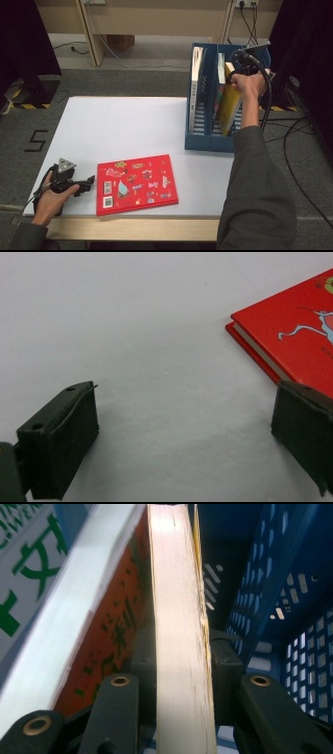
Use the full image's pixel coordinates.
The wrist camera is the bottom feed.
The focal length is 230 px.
The orange cover at (113, 623) appears at a camera distance of 9.6 cm.
Pixel (285, 531) appears at a camera distance of 8.8 cm.
As far as I can tell, pixel (239, 534) is 17.4 cm from the camera.
The depth gap between pixel (60, 599) and the farther pixel (18, 647) is 6.1 cm.
The actual distance between pixel (291, 552) and the orange cover at (113, 623) is close to 7.1 cm.
The camera is separated from pixel (70, 624) by 7.5 cm.
As far as I can tell, pixel (291, 552) is 7.9 cm from the camera.
